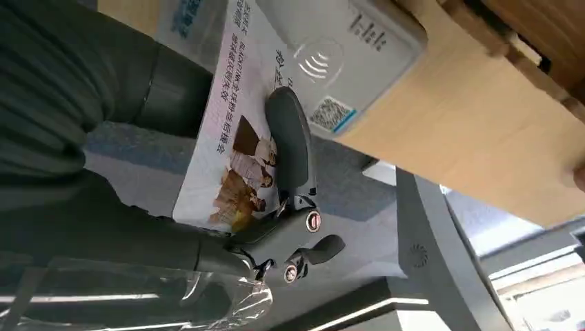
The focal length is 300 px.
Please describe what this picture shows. A black robotic gripper is beside a printed sheet bearing text and a picture of people, with a pale box marked with a QR code and a light wooden surface nearby.
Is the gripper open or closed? It appears to be partly open.
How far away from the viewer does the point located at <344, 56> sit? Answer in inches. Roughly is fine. Looks like 6in.
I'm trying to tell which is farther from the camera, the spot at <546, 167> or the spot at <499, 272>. The spot at <499, 272> is the more distant one.
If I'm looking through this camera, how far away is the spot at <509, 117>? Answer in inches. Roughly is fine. It's roughly 10in from the lens.
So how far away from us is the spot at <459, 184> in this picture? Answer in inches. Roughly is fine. 13in, roughly.
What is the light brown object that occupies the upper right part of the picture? A wooden surface.
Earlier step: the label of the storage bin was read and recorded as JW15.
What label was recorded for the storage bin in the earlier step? JW15
